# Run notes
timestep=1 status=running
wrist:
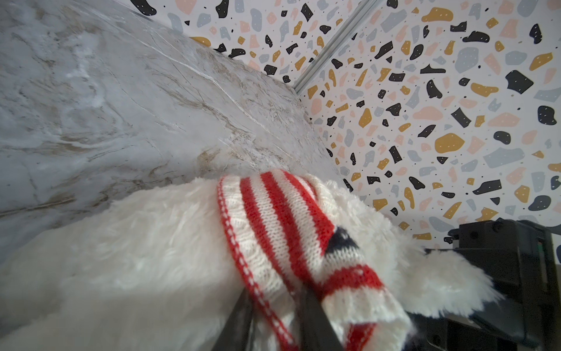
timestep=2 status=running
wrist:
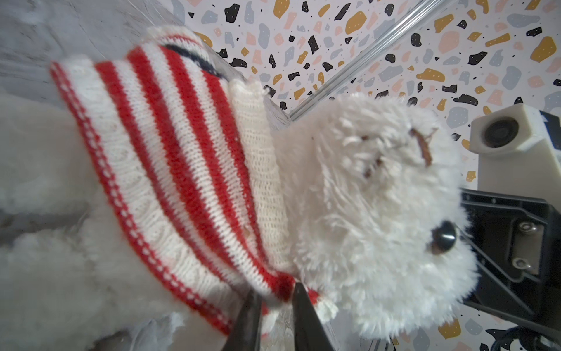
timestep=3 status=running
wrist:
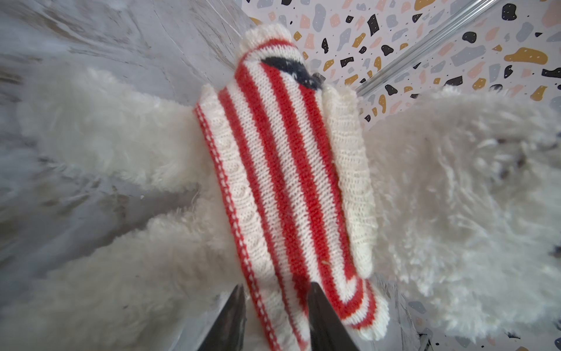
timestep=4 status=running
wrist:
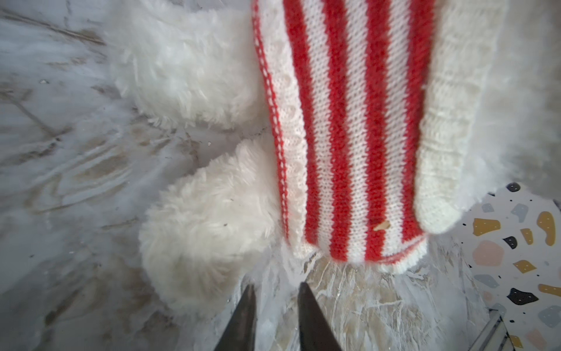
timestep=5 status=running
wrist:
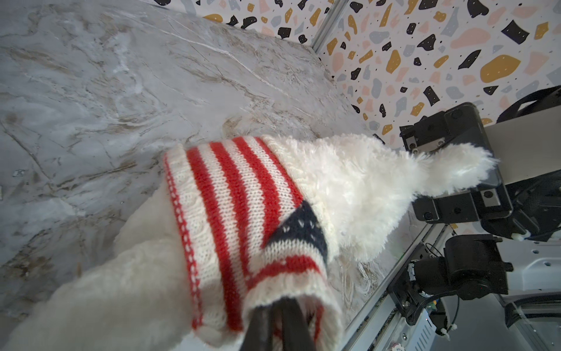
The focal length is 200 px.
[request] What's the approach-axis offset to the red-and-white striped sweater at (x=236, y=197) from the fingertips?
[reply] approx. 1.0 in
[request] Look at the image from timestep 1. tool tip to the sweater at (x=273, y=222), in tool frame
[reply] left by 0.0 in, then up by 1.1 in, then forward by 0.8 in
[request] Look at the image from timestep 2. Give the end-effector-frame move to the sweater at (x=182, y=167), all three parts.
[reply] left by 1.4 in, then up by 2.3 in, then forward by 0.4 in
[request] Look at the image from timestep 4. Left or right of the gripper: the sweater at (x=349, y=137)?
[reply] right
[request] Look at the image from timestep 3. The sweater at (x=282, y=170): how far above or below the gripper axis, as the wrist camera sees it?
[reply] up by 2.0 in
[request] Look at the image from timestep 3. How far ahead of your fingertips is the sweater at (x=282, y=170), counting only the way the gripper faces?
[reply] approx. 1.0 in
